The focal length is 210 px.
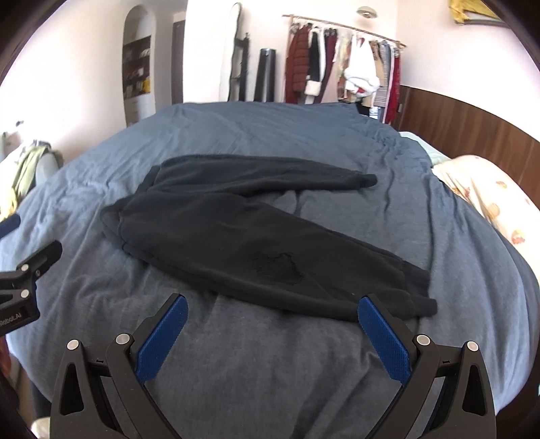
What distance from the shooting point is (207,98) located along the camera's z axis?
1692 mm

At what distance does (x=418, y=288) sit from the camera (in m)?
0.23

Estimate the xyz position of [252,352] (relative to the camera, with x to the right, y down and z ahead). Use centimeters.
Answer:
(-2.0, 11.5, 17.6)

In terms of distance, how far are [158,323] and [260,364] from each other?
0.13 meters

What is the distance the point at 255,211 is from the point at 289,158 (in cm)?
26.8

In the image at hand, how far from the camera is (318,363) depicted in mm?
170

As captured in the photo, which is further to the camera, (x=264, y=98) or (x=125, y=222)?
(x=264, y=98)

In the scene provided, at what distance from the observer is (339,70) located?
45.47 inches

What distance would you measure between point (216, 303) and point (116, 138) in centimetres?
98.5

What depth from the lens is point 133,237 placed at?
0.767 feet

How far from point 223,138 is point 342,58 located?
1.26 metres

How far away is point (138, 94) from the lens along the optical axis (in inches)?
100.92

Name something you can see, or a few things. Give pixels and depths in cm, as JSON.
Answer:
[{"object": "bed", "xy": [270, 355], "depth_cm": 17.6}]

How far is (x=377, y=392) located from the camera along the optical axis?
0.472 feet

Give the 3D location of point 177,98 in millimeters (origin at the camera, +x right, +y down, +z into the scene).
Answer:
(-1733, -2419, 2920)

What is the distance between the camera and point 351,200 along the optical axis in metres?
0.42

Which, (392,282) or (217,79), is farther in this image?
(217,79)

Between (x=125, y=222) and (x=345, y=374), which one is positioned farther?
(x=125, y=222)
